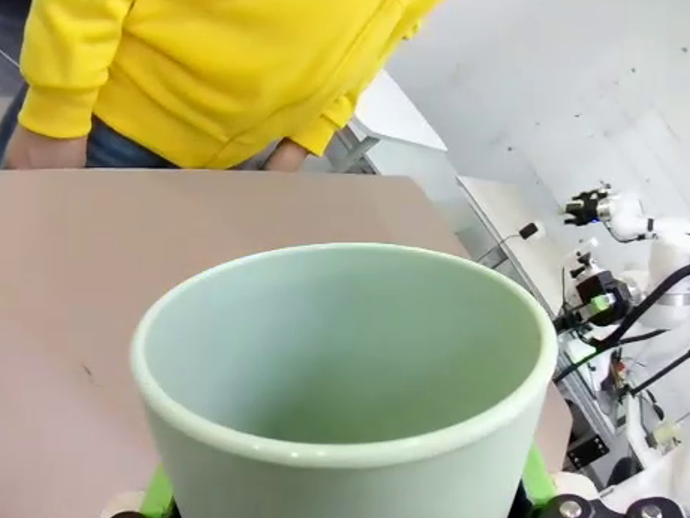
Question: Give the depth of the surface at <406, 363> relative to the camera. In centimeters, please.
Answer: roughly 13.0cm

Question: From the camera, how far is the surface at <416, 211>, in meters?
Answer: roughly 0.972m

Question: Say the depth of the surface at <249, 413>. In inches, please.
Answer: roughly 5.0in

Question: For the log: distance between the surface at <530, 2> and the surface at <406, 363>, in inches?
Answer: roughly 128.3in

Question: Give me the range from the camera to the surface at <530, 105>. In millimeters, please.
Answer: roughly 2984mm

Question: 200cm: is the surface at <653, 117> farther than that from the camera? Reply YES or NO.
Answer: YES

